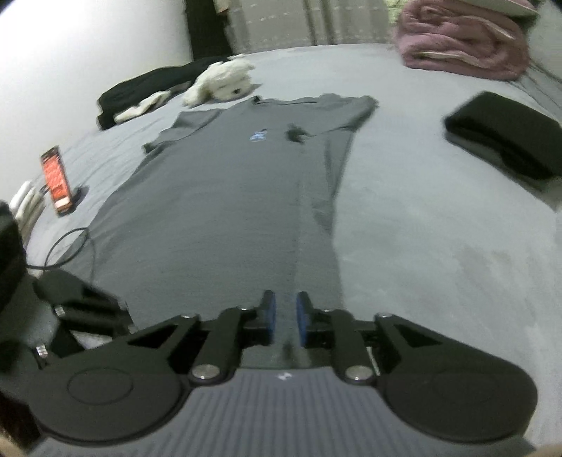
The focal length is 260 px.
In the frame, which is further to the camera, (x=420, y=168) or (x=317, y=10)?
(x=317, y=10)

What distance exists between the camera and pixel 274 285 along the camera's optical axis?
220 millimetres

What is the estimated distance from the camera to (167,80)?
35.97 inches

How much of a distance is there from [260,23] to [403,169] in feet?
8.349

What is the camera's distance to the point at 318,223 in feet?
0.863

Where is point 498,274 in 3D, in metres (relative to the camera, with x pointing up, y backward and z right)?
(-0.037, -0.178, 0.200)

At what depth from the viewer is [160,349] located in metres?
0.061

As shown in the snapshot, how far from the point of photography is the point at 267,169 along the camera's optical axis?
35.8cm

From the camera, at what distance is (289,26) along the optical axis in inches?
73.91

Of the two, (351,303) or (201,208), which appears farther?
(201,208)

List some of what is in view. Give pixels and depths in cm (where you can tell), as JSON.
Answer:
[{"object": "red phone screen", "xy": [55, 179]}, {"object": "bed", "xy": [439, 246], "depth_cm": 21.6}, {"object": "grey T-shirt", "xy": [225, 197], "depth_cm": 33.1}]

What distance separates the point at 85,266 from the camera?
0.983ft

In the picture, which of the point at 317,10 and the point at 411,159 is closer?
the point at 411,159

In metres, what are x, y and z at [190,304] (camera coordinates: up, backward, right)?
(-0.066, -0.226, -0.085)

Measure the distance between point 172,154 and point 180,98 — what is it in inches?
23.74

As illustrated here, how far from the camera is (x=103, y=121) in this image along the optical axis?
0.855 meters

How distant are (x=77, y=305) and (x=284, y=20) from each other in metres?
2.655

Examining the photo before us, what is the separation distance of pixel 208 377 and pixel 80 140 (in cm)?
151.8
